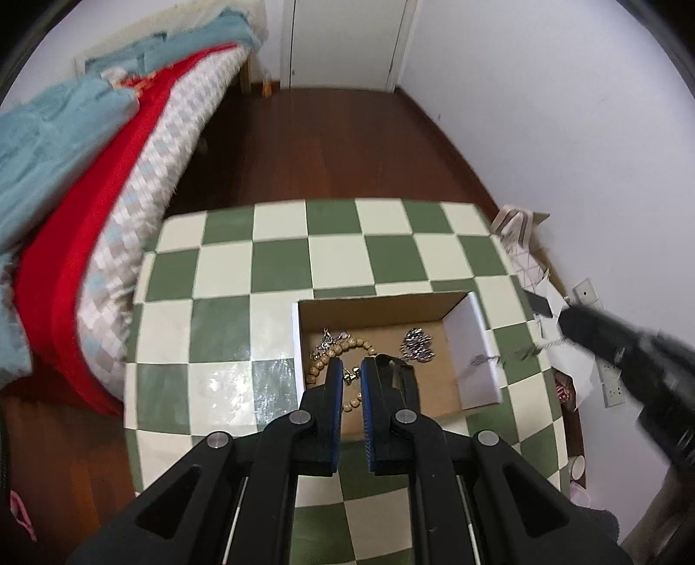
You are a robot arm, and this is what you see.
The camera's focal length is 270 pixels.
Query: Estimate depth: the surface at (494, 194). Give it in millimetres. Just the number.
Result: 1052
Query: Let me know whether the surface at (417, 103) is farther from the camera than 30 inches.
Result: yep
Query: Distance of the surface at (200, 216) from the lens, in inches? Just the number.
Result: 13.6
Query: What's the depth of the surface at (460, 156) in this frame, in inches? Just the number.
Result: 48.5
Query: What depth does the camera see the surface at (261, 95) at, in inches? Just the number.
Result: 58.9
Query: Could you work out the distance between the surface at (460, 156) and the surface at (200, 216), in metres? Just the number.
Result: 1.374
